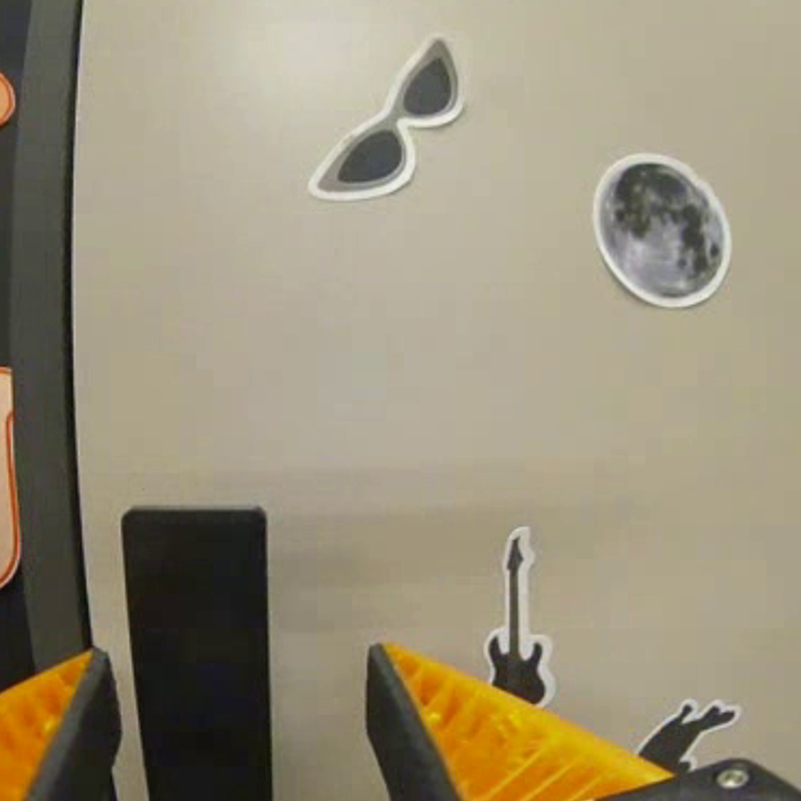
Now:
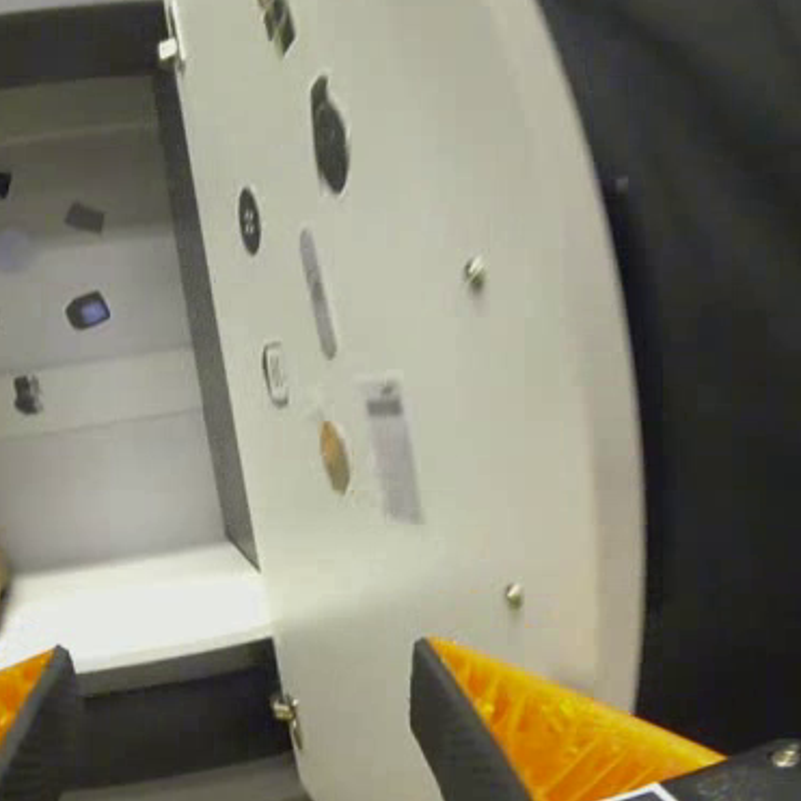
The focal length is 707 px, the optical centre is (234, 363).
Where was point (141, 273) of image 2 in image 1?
hidden
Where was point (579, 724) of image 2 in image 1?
on the gripper
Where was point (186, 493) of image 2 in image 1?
hidden
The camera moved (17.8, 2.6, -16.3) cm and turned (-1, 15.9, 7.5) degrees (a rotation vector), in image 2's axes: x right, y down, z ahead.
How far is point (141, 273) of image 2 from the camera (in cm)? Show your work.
Same point in image 1: hidden, so can't triangulate
Depth by eye ≈ 74.7 cm
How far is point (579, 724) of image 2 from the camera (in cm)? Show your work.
Same point in image 1: it moves with the camera, so can't triangulate
Depth by eye ≈ 9.6 cm
